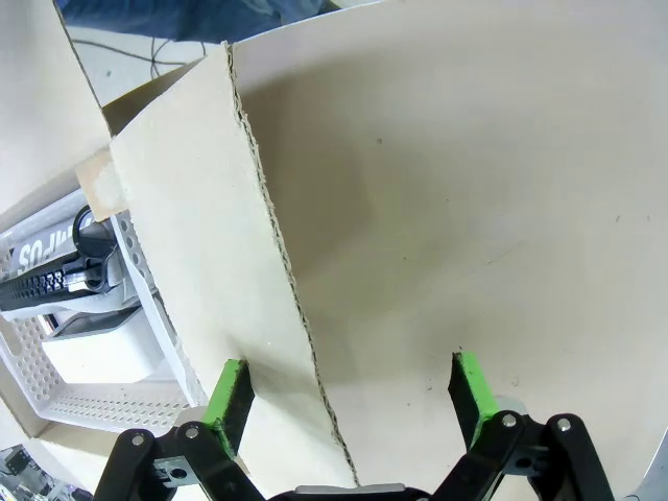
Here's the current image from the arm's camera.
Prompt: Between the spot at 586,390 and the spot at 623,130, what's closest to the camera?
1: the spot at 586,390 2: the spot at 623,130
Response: 2: the spot at 623,130

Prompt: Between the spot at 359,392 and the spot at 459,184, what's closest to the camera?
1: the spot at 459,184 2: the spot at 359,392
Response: 1: the spot at 459,184

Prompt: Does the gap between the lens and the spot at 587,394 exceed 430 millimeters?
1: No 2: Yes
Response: 1: No

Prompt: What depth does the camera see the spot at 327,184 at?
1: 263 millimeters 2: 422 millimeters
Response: 1: 263 millimeters

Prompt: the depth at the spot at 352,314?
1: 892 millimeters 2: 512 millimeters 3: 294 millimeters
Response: 3: 294 millimeters

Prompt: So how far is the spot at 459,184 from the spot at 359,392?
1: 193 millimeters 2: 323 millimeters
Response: 1: 193 millimeters

